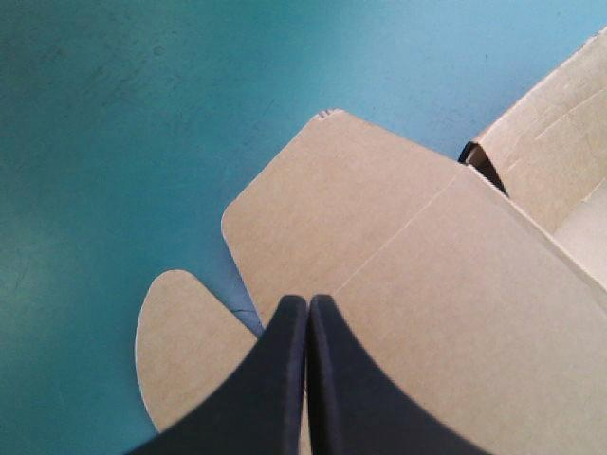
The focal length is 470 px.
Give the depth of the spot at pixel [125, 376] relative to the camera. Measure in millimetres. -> Its depth is about 344 mm.
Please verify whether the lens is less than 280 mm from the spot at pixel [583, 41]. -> No
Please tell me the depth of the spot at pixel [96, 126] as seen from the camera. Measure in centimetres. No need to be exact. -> Roughly 40 cm from the viewpoint.
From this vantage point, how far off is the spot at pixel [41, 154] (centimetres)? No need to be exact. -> 40 cm from the camera.
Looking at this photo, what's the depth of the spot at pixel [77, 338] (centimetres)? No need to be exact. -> 35 cm or so.
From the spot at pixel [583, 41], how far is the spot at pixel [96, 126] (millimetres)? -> ~434 mm
